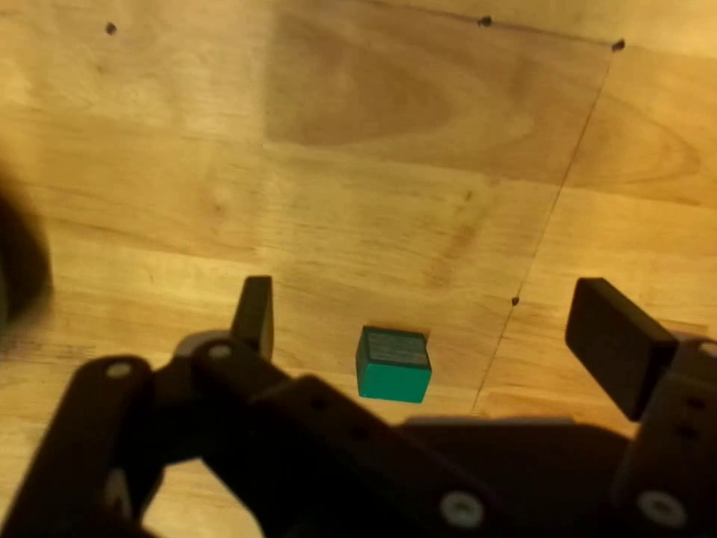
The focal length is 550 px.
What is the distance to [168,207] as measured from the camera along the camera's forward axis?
1.019 feet

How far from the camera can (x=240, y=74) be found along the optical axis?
280mm

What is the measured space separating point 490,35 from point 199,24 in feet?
0.48

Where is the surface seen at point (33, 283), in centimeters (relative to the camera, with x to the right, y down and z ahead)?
(-20.2, 0.9, 32.9)

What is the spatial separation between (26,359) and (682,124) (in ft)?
1.38

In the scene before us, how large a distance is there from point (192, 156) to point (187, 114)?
23 mm

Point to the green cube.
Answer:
(393, 370)

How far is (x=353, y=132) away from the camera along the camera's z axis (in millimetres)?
296

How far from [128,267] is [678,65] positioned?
12.67 inches

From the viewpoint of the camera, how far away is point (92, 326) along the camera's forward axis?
13.60 inches

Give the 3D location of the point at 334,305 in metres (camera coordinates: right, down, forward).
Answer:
(-0.015, 0.023, 0.346)

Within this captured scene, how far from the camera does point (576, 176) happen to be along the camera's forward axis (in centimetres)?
31.4

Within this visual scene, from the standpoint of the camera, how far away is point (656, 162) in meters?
0.31

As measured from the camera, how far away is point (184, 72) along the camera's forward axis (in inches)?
10.96

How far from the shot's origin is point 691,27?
283 millimetres
